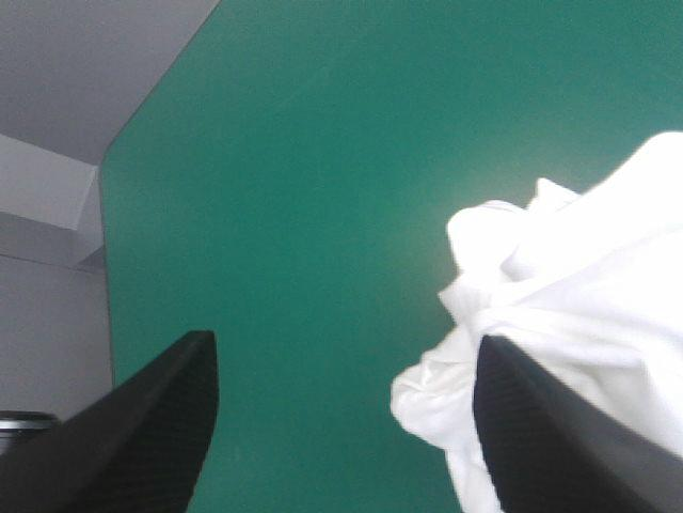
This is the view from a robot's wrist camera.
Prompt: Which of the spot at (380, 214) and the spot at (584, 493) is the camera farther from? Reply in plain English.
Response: The spot at (380, 214) is further away.

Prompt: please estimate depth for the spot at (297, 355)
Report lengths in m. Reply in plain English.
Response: Depth: 0.333m.

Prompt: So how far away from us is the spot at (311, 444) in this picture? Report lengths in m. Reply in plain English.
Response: I'd say 0.309m.

